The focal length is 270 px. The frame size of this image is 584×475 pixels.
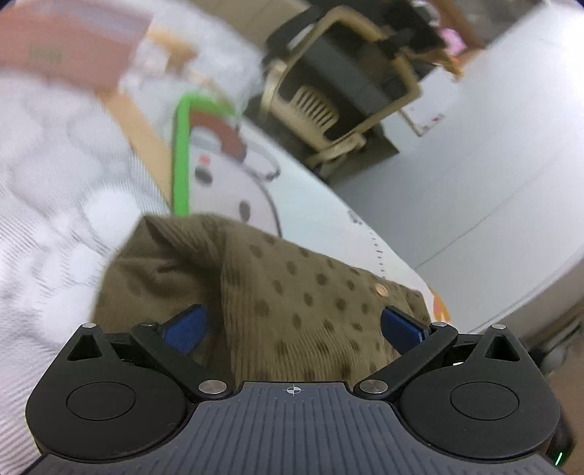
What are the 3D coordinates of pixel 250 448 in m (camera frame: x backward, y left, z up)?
(-0.040, 0.008, -0.040)

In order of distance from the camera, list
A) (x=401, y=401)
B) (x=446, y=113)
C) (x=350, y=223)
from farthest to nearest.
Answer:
1. (x=446, y=113)
2. (x=350, y=223)
3. (x=401, y=401)

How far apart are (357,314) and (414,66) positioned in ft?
6.349

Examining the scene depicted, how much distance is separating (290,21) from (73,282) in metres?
0.999

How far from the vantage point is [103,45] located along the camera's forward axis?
159mm

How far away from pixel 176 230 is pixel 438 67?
181.0 cm

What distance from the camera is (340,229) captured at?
33.8 cm

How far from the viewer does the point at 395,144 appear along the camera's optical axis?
1.461 meters

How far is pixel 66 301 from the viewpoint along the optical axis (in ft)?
0.336

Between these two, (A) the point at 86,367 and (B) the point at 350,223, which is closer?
(A) the point at 86,367

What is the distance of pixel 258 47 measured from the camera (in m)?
0.992

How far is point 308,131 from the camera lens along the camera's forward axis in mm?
988

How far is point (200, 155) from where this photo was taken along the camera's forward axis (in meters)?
0.235

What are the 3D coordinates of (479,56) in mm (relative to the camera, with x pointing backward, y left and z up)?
(-1212, -1309, 1285)

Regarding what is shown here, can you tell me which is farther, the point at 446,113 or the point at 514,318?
the point at 446,113

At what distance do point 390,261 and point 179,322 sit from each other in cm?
37.2

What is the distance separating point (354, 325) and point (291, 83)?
98.5cm

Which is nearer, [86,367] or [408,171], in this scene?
[86,367]

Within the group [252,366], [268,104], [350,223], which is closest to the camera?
[252,366]

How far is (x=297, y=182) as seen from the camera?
1.060ft

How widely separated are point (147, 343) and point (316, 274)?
0.441 ft

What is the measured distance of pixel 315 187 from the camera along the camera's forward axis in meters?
0.352

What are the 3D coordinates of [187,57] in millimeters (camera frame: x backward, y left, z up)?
(-314, 156, 271)
